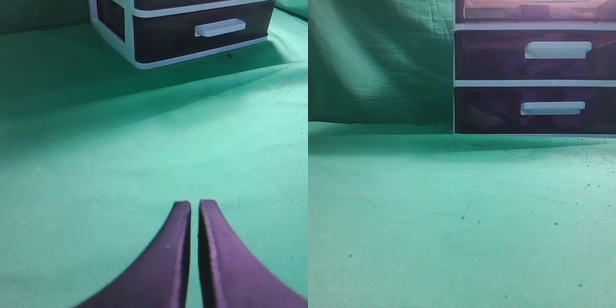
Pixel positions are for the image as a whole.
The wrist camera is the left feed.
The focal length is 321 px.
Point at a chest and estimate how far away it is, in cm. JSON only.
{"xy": [178, 26], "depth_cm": 58.3}
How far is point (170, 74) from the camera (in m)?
0.587
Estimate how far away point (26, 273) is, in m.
0.287
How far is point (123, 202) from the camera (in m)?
0.356
